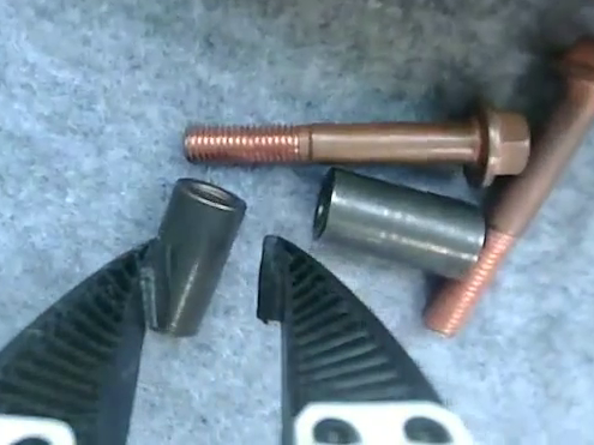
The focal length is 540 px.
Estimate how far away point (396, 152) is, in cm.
12.2
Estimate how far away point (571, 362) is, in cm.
13.5
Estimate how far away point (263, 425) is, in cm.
14.7
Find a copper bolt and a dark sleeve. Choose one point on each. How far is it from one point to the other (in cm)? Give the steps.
Copper bolt: pixel (357, 144), depth ≈ 12.3 cm
Dark sleeve: pixel (195, 253), depth ≈ 11.7 cm
Offset across the image ≈ 4.3 cm
Depth offset = 12.3 − 11.7 = 0.6 cm
Total distance = √(offset across the image² + depth offset²) = √(4.3² + 0.6²) = 4.3 cm
